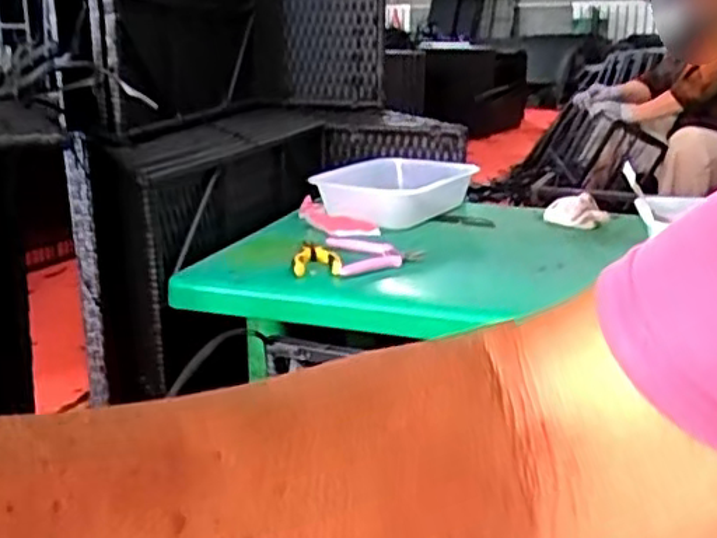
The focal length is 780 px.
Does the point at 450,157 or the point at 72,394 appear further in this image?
the point at 72,394

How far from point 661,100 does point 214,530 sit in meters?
2.748

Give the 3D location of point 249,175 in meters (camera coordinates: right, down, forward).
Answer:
(-0.167, -0.144, 1.202)

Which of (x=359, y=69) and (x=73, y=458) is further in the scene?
(x=359, y=69)

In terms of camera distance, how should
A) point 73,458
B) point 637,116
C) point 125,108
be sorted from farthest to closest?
point 637,116 > point 125,108 > point 73,458

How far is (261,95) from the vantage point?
1555 mm

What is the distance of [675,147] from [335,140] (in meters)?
1.347

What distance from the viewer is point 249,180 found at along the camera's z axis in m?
1.213

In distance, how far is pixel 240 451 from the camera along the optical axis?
0.679 feet

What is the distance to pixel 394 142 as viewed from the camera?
1.493 m

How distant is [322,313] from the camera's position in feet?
3.141

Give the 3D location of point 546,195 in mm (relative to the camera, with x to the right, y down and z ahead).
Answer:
(351, -137, 1448)

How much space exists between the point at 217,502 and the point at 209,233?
1020 mm

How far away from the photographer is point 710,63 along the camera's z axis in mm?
2450

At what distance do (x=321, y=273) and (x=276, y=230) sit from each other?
0.261 m

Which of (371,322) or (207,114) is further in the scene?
(207,114)

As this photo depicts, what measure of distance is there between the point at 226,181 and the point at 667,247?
95.1 cm

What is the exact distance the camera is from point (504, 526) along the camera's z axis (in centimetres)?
25.1

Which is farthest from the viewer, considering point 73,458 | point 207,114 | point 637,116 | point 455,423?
point 637,116

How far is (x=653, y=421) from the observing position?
0.234 m

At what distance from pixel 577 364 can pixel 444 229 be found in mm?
998

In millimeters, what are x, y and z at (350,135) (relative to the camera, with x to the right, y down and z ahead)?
(-15, -256, 1487)

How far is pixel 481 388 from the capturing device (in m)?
0.255
